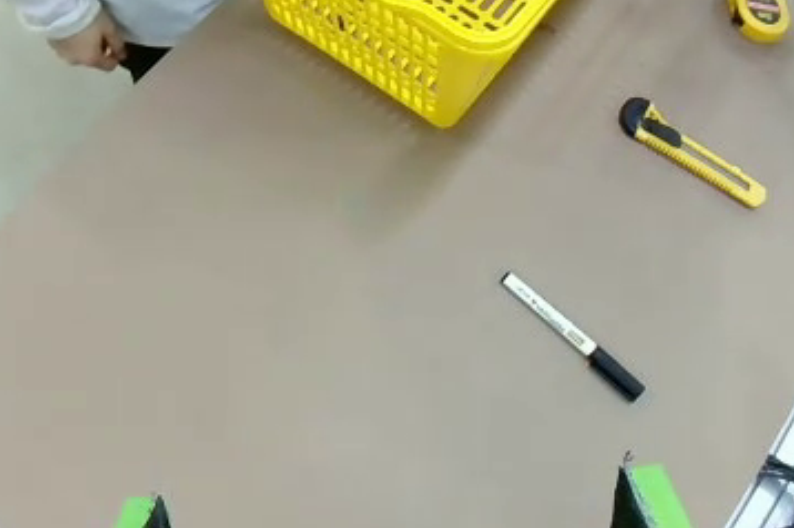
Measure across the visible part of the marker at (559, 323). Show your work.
Physical size ~ 13.9 cm
Edges: (505, 275), (640, 396)
Size in pixels = sqrt((640 - 505)**2 + (396 - 275)**2) = 181 px
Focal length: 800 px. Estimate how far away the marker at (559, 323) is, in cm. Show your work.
Depth = focal length * physical size / size in pixels = 800 * 13.9 / 181 = 61.4 cm
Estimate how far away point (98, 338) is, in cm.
59.0
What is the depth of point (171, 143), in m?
0.64
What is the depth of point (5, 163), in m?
1.60
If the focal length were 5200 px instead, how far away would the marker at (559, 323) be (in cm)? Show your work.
Depth = focal length * physical size / size in pixels = 5200 * 13.9 / 181 = 399.3 cm
